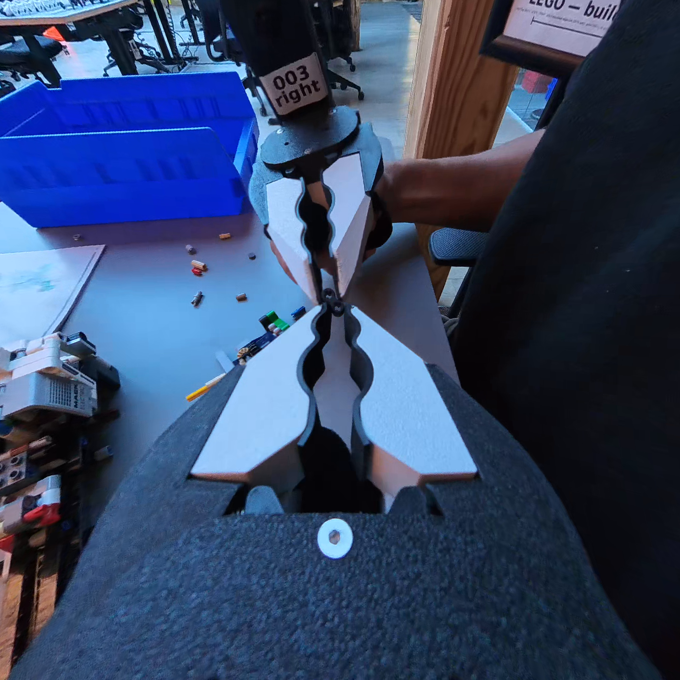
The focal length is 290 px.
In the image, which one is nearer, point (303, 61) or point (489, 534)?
point (489, 534)

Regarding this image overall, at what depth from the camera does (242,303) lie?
0.942 feet

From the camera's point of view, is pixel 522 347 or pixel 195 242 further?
pixel 195 242

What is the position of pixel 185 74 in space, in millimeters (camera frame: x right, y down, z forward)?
(-216, -371, 400)

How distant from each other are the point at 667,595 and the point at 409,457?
0.169m

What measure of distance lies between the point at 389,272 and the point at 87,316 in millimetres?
307

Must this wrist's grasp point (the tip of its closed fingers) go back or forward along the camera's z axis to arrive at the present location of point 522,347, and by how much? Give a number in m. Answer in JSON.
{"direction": "forward", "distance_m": 0.055}

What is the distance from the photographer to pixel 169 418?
8.61 inches

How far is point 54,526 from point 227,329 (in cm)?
16.7

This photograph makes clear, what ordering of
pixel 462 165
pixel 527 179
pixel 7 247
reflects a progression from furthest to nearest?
pixel 7 247, pixel 462 165, pixel 527 179

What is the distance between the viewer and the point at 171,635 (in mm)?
40

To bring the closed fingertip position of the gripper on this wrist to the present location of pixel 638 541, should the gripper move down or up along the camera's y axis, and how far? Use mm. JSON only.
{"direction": "down", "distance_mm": 111}

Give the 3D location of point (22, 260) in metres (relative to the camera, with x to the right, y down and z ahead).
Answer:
(-0.365, -0.092, 0.328)

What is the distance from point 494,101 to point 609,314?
26.30 inches

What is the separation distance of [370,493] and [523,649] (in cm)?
15.7

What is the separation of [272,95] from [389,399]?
0.731 ft

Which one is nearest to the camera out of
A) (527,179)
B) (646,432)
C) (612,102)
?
(646,432)

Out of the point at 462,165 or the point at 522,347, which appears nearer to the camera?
the point at 522,347

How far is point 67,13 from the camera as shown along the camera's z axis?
2003 mm

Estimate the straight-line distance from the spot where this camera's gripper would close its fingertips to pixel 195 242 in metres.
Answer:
0.281

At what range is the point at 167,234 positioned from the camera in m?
0.355

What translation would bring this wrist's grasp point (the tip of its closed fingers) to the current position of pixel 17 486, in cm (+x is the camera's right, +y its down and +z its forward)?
(-17.3, 9.3, 0.0)

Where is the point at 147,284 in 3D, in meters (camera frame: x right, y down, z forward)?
(-0.206, -0.059, 0.304)

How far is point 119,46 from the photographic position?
8.712 ft

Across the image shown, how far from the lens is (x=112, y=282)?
1.009ft

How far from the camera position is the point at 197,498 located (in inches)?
2.33

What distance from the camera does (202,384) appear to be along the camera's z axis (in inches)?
9.25
